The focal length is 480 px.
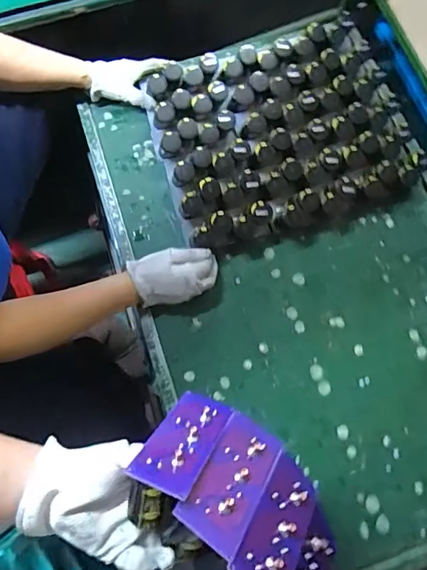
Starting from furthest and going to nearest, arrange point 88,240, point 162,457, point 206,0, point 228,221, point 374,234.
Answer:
point 88,240 → point 206,0 → point 374,234 → point 228,221 → point 162,457

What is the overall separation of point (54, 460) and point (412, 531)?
52.3cm

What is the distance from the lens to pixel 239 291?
75.6cm

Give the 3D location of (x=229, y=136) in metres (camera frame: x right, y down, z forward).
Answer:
(0.025, -0.262, 0.799)

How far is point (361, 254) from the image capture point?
80.0cm

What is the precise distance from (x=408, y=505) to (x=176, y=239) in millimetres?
497

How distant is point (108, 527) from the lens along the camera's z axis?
0.429 meters

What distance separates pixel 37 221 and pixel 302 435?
78.8 centimetres

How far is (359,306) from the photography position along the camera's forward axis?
77.9cm

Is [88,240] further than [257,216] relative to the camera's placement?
Yes

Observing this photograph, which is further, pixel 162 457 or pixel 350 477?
pixel 350 477

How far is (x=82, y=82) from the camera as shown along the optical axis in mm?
744

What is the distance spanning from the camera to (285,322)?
760 millimetres

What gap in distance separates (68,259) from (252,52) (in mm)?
802

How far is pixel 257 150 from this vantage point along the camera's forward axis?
0.772 meters

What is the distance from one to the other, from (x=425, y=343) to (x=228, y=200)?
1.216 ft

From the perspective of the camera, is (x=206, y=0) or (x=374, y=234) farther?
(x=206, y=0)

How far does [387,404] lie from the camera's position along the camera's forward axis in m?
0.752

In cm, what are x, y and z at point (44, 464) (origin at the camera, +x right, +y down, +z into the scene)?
(-14.6, 14.9, 41.7)

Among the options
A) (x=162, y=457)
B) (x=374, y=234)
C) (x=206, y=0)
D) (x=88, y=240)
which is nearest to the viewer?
(x=162, y=457)

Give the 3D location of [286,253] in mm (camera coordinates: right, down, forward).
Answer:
(114, -58, 781)

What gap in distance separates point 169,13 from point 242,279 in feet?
2.824

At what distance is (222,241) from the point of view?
73.2cm
